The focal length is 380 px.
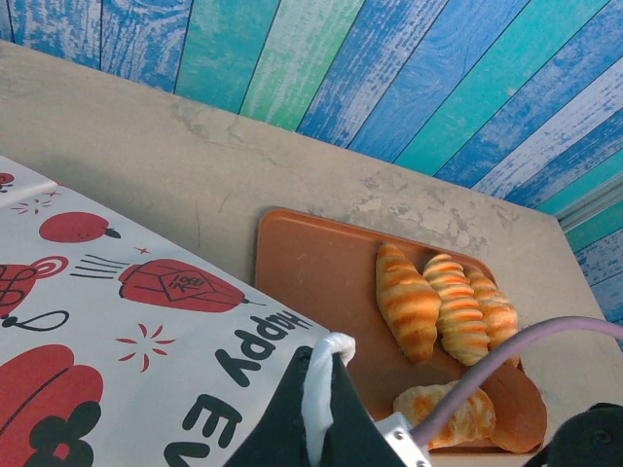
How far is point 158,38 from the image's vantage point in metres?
0.476

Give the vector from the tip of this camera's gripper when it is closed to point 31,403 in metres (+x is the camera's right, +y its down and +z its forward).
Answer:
(-0.124, 0.041, 0.069)

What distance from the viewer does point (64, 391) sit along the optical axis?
0.559 feet

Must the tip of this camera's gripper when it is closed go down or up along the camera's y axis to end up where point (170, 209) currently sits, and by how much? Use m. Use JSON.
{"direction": "up", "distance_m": 0.060}

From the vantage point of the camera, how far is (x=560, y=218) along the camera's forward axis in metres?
0.840

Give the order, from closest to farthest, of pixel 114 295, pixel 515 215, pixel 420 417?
pixel 114 295, pixel 420 417, pixel 515 215

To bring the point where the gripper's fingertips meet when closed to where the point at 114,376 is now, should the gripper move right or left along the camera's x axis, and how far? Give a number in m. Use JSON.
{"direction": "left", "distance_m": 0.096}

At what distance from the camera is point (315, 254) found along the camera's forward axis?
472mm

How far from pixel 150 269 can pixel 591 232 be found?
897 millimetres

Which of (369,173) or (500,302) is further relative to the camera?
(369,173)

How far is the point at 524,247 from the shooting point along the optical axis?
69.5cm

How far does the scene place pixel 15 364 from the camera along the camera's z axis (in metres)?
0.176

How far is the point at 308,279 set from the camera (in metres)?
0.447

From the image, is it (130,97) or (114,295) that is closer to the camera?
(114,295)

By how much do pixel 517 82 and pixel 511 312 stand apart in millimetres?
342

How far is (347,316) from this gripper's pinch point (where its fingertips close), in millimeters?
355

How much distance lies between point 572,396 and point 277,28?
65.4 cm

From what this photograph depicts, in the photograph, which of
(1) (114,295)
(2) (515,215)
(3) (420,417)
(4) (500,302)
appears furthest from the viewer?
(2) (515,215)

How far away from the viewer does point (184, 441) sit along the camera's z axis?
0.164 metres

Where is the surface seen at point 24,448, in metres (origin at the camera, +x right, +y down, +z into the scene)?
(-0.115, 0.086, 0.151)

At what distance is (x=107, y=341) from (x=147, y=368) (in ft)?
0.091

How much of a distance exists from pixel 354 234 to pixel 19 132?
1.303 feet

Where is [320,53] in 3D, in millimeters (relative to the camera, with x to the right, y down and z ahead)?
(10, -243, 511)

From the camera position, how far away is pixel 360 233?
51.8 cm

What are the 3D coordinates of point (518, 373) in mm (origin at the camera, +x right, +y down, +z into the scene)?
(250, 170, 459)

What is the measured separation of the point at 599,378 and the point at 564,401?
112 millimetres

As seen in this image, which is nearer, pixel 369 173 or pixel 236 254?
pixel 236 254
